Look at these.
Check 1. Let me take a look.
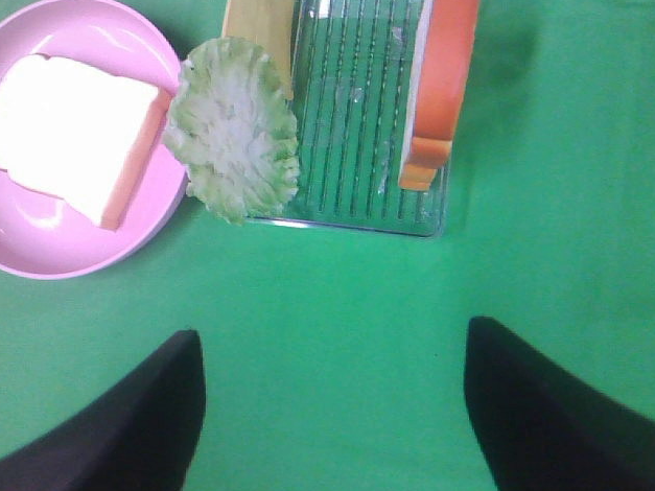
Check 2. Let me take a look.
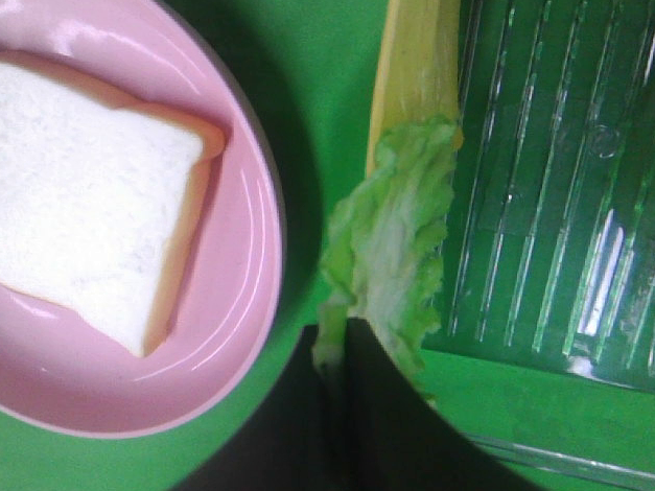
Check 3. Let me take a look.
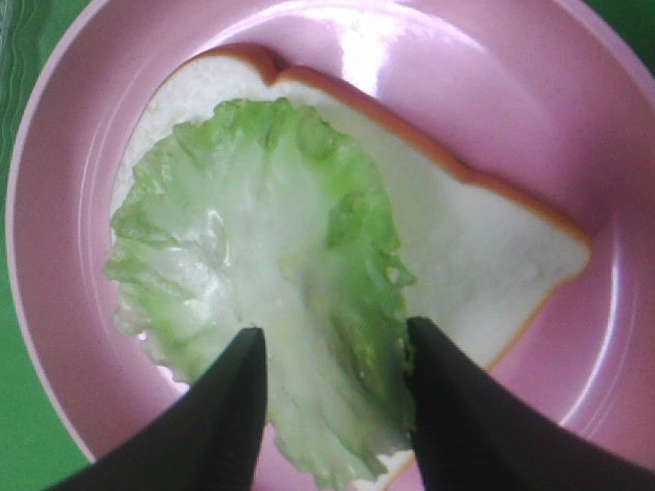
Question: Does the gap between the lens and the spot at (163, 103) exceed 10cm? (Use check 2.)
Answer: Yes

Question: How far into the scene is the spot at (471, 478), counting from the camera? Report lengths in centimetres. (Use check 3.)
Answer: 7.6cm

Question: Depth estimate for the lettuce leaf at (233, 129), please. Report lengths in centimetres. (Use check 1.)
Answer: 30.0cm

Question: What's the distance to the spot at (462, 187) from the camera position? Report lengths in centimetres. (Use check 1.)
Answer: 34.3cm

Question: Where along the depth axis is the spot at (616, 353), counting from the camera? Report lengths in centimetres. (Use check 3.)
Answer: 15.7cm

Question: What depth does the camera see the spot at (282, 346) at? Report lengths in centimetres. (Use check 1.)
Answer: 35.5cm

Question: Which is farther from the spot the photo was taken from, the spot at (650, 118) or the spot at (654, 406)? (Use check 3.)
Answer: The spot at (654, 406)

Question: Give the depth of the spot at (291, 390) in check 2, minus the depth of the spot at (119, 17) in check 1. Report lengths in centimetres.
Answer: -29.6cm

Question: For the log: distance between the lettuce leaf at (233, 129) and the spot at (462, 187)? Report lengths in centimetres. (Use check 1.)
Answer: 15.3cm

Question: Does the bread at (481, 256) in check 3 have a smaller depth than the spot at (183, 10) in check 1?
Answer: Yes

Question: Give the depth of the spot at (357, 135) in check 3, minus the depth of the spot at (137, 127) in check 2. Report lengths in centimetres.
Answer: -5.0cm

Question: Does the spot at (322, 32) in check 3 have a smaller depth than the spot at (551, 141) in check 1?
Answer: Yes

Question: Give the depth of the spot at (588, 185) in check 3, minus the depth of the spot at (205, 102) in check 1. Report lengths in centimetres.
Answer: -13.8cm

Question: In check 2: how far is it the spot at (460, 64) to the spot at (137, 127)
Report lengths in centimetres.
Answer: 12.5cm

